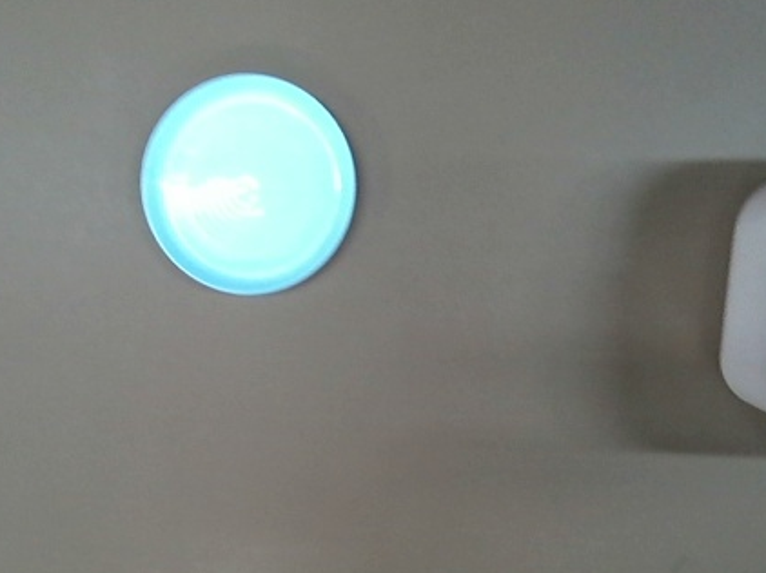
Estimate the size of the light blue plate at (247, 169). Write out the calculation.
Actual size ≈ 18.7 cm
Opposite edges: (248, 75), (248, 294)
Size in the image = 294 - 75 = 219 px
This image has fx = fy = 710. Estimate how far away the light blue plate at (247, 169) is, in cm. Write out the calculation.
Depth = focal length · actual size / size in the image = 710 · 18.7 / 219 = 60.6 cm
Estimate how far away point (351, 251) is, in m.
0.628
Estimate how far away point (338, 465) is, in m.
0.660
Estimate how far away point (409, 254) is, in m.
0.625
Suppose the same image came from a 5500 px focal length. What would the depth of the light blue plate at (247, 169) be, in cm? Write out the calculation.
Depth = focal length · actual size / size in the image = 5500 · 18.7 / 219 = 469.6 cm
